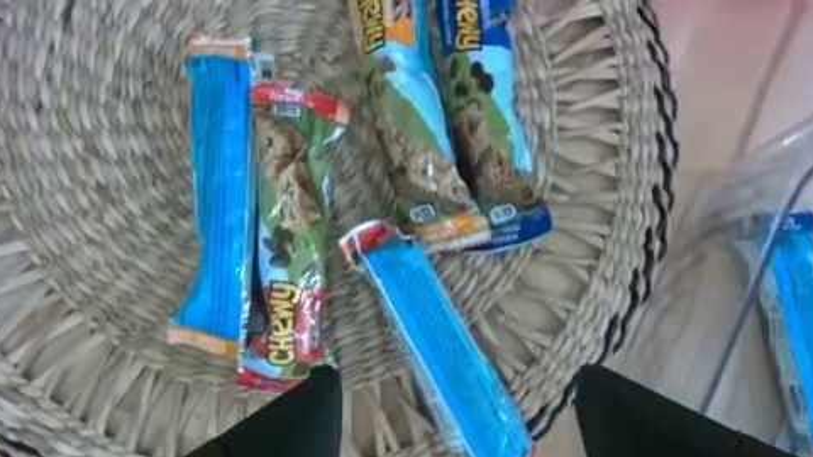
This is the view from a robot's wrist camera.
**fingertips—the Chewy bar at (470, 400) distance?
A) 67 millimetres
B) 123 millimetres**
B

